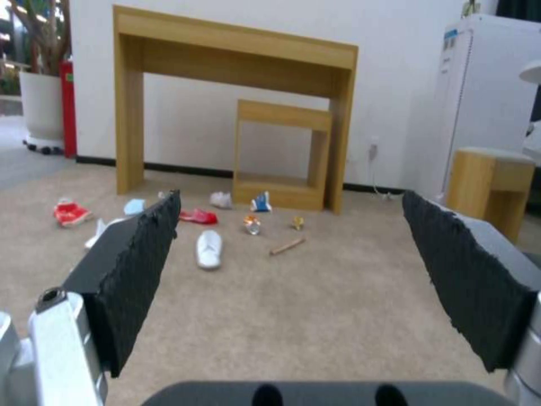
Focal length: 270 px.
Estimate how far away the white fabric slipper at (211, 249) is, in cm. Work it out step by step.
True size ~ 9.5 cm
Endpoints: (196, 249), (221, 249)
Apparent size = 221 - 196 = 25 px
Depth = focal length * true size / apparent size = 270 * 9.5 / 25 = 102.6 cm
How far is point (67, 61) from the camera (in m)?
2.106
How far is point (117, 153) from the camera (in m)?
1.526
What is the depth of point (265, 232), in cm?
134.3
